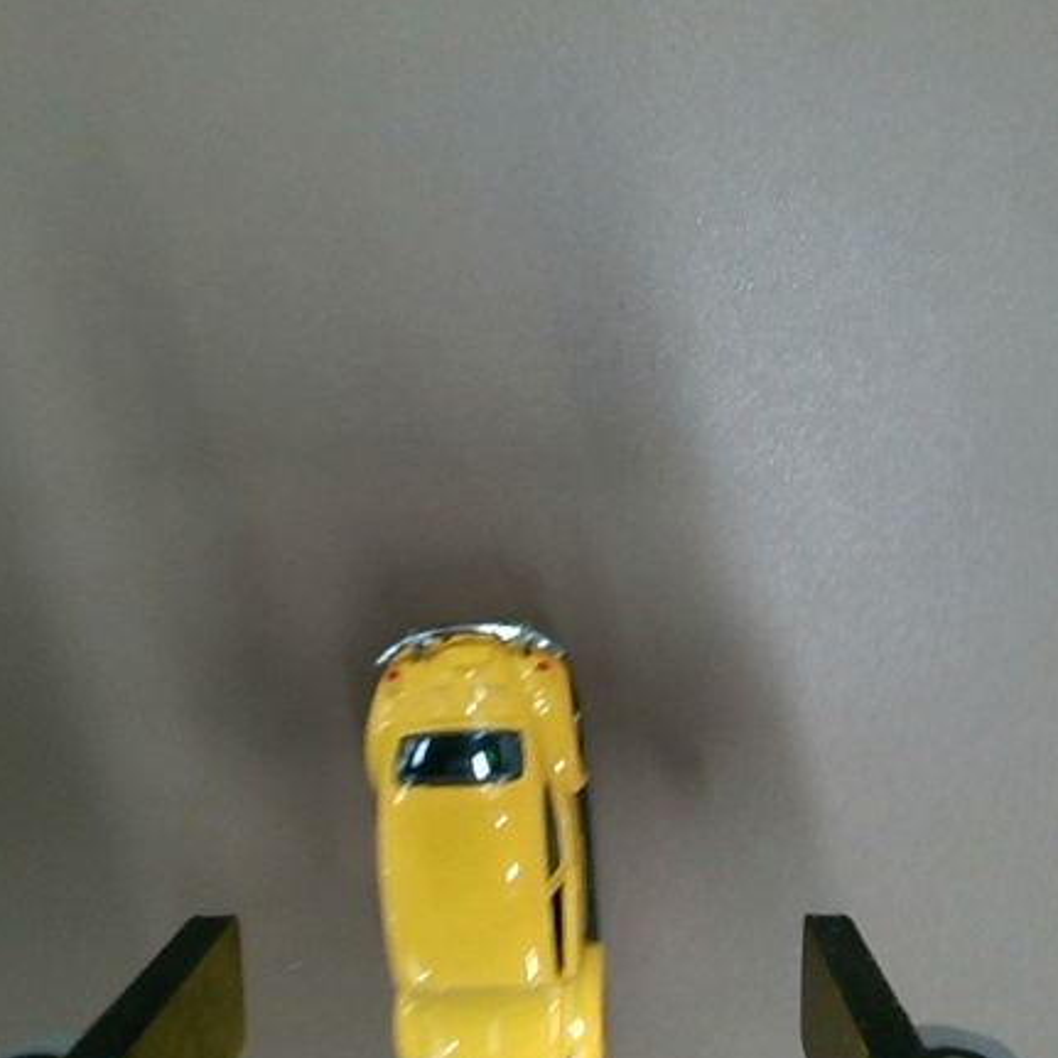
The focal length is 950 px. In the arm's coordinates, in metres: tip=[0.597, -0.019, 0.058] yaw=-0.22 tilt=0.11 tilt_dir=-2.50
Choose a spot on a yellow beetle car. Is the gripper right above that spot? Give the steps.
Yellow beetle car: pixel (487, 872)
Where the gripper would land: (543, 858)
Offset right in the picture ≈ -0.012 m
Offset up in the picture ≈ -0.003 m
Picture right, in the arm's axes = (cos(yaw), sin(yaw)) = (cos(-0.22), sin(-0.22)) = (0.976, -0.218)
Picture up, in the arm's axes = (-sin(yaw), cos(yaw)) = (0.218, 0.976)
Move = offset right × picture right + offset up × picture up = -0.012 × (0.976, -0.218) + (-0.003) × (0.218, 0.976) = (-0.012, 0.000) m
Goal = tip + move = (0.597, -0.019) + (-0.012, 0.000) = (0.585, -0.019) m
Distance to move = √((-0.012)² + 0.000²) = 0.012 m
Lined up (within 0.02 m)? 0.012 < 0.02, so yes
